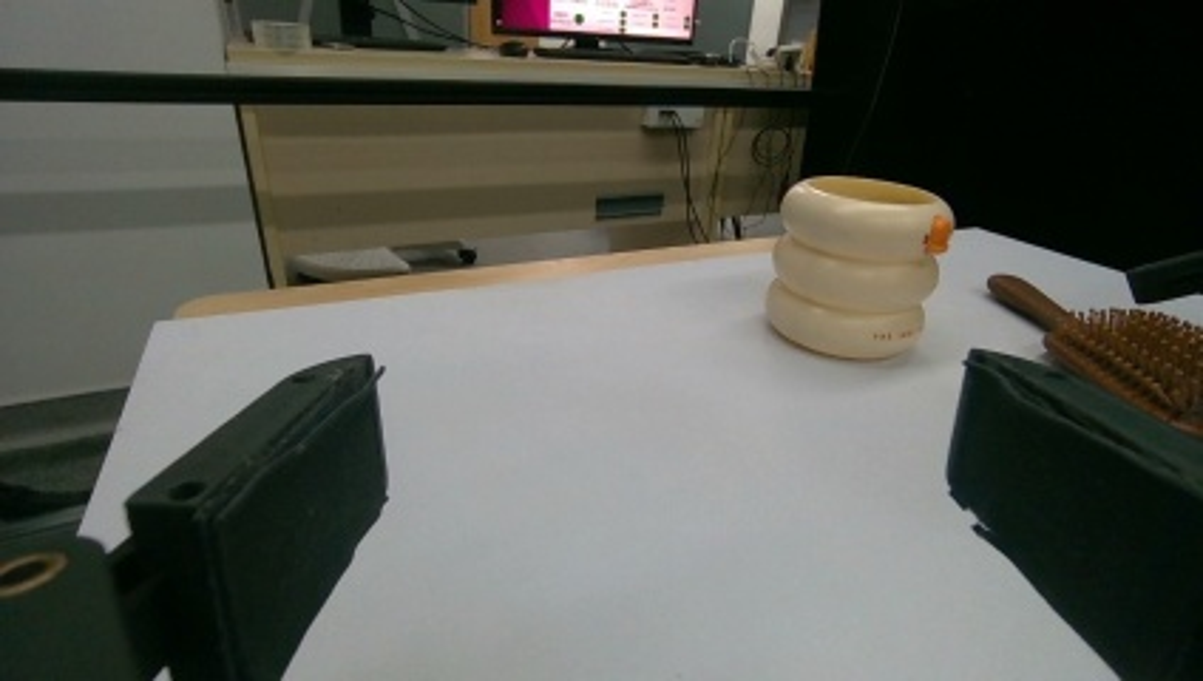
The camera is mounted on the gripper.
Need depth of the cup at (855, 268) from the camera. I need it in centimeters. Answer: 36.2 centimeters
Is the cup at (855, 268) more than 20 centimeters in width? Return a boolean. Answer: false
